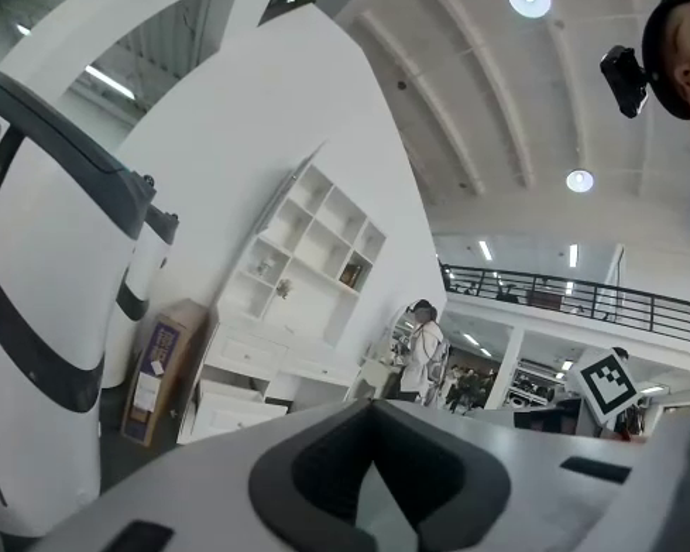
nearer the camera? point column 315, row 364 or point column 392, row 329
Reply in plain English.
Point column 315, row 364.

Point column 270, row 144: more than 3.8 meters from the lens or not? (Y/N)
N

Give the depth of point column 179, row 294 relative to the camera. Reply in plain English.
1.3 meters or so.

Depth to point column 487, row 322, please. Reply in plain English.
That's 4.1 meters.

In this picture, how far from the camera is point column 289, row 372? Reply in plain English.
1.2 meters from the camera.

